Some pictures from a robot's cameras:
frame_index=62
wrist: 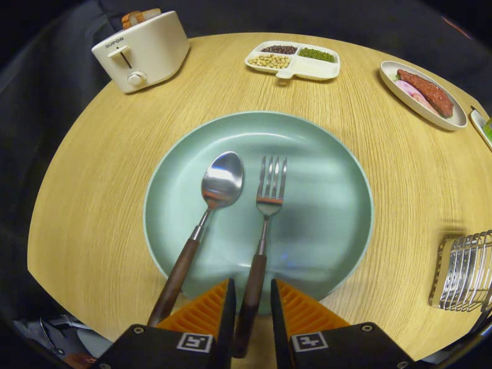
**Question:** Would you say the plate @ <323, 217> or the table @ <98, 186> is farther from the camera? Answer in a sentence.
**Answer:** It's the table.

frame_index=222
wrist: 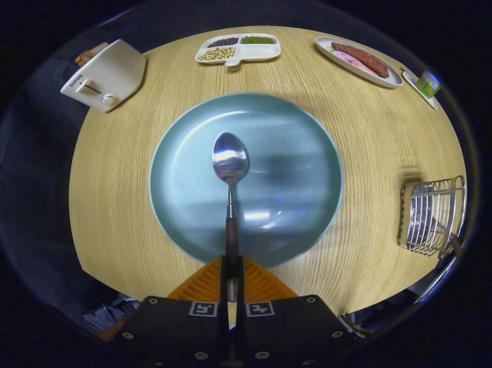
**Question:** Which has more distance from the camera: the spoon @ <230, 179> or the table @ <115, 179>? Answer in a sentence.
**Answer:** The table sits farther back.

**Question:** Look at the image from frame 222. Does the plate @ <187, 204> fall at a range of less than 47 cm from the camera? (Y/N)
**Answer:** Y

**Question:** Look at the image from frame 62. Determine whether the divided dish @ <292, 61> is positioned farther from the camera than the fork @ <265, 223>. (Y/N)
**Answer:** Y

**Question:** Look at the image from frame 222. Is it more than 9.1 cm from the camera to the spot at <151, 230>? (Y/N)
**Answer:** Y

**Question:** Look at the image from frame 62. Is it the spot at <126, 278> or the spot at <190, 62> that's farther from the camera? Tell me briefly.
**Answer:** The spot at <190, 62>, by depth.

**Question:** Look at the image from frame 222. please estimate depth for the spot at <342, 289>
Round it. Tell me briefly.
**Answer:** Estimated at 16 cm.

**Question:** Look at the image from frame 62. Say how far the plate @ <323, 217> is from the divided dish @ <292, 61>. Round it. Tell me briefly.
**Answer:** About 29 cm apart.

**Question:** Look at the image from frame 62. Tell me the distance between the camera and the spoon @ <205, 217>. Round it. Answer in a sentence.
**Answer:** It's about 18 cm away.

